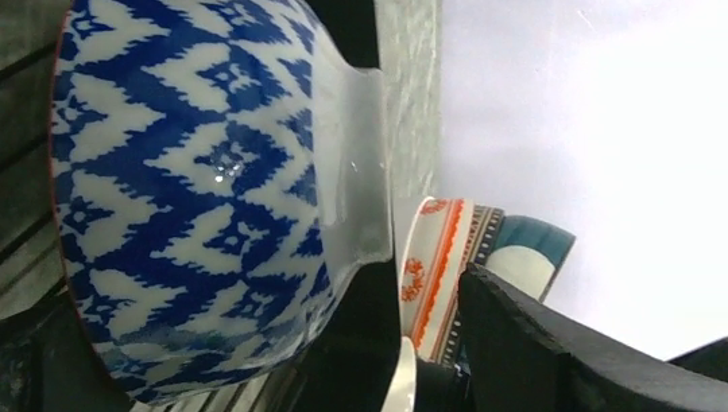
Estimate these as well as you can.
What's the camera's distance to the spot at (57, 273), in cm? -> 17.4 cm
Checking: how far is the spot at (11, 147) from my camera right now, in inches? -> 6.1 in
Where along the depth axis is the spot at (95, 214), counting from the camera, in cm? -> 8.5 cm
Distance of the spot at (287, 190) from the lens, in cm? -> 10.0 cm
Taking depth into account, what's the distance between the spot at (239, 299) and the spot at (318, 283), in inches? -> 0.7 in
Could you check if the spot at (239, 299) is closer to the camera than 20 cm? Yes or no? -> yes
